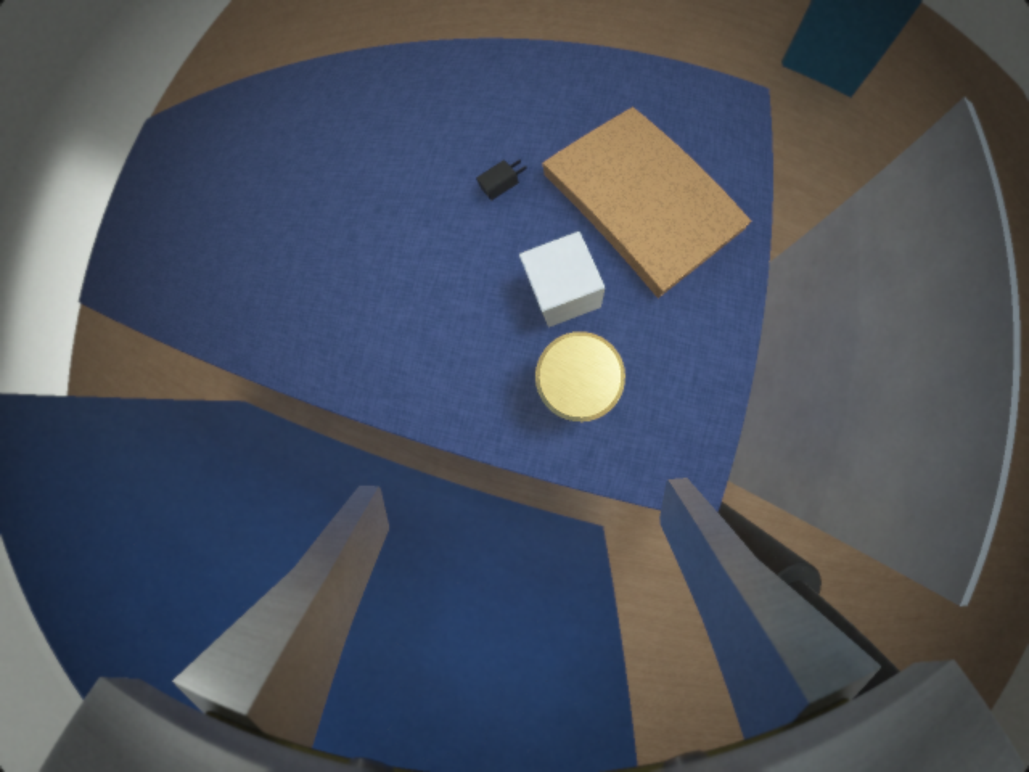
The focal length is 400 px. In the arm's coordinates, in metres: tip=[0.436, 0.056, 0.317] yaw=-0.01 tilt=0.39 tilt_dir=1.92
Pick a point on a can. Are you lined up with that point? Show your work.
Can: at (579, 377)
Spot straight below the gripper: (564, 431)
Error right in the image ≈ 0.017 m
Error up in the image ≈ 0.051 m
Image right, in the arm's axes = (cos(yaw), sin(yaw)) = (cos(-0.01), sin(-0.01)) = (1.000, -0.010)
Image up, in the arm's axes = (-sin(yaw), cos(yaw)) = (0.010, 1.000)
Move = error right × image right + error up × image up = 0.017 × (1.000, -0.010) + 0.051 × (0.010, 1.000) = (0.018, 0.051) m
Target = tip + move = (0.436, 0.056) + (0.018, 0.051) = (0.454, 0.107) m
Length of the move = √(0.018² + 0.051²) = 0.054 m
Lined up (within 0.02 m)? 0.054 ≥ 0.02, so no
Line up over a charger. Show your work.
Charger: at (499, 179)
Spot straight below the gripper: (564, 431)
Error right in the image ≈ -0.062 m
Error up in the image ≈ 0.292 m
Image right, in the arm's axes = (cos(yaw), sin(yaw)) = (cos(-0.01), sin(-0.01)) = (1.000, -0.010)
Image up, in the arm's axes = (-sin(yaw), cos(yaw)) = (0.010, 1.000)
Move = error right × image right + error up × image up = -0.062 × (1.000, -0.010) + 0.292 × (0.010, 1.000) = (-0.059, 0.293) m
Target = tip + move = (0.436, 0.056) + (-0.059, 0.293) = (0.377, 0.349) m
Length of the move = √((-0.059)² + 0.293²) = 0.299 m
Lined up before moving (within 0.02 m)? 0.299 ≥ 0.02, so no
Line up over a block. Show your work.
Block: at (563, 279)
Spot straight below the gripper: (564, 431)
Error right in the image ≈ 0.007 m
Error up in the image ≈ 0.144 m
Image right, in the arm's axes = (cos(yaw), sin(yaw)) = (cos(-0.01), sin(-0.01)) = (1.000, -0.010)
Image up, in the arm's axes = (-sin(yaw), cos(yaw)) = (0.010, 1.000)
Move = error right × image right + error up × image up = 0.007 × (1.000, -0.010) + 0.144 × (0.010, 1.000) = (0.008, 0.144) m
Target = tip + move = (0.436, 0.056) + (0.008, 0.144) = (0.444, 0.200) m
Length of the move = √(0.008² + 0.144²) = 0.144 m
Lined up before moving (within 0.02 m)? 0.144 ≥ 0.02, so no
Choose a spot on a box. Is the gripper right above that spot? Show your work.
Box: at (647, 198)
Spot straight below the gripper: (564, 431)
Error right in the image ≈ 0.105 m
Error up in the image ≈ 0.254 m
Image right, in the arm's axes = (cos(yaw), sin(yaw)) = (cos(-0.01), sin(-0.01)) = (1.000, -0.010)
Image up, in the arm's axes = (-sin(yaw), cos(yaw)) = (0.010, 1.000)
Move = error right × image right + error up × image up = 0.105 × (1.000, -0.010) + 0.254 × (0.010, 1.000) = (0.108, 0.253) m
Target = tip + move = (0.436, 0.056) + (0.108, 0.253) = (0.544, 0.309) m
Length of the move = √(0.108² + 0.253²) = 0.275 m
Lined up (within 0.02 m)? 0.275 ≥ 0.02, so no
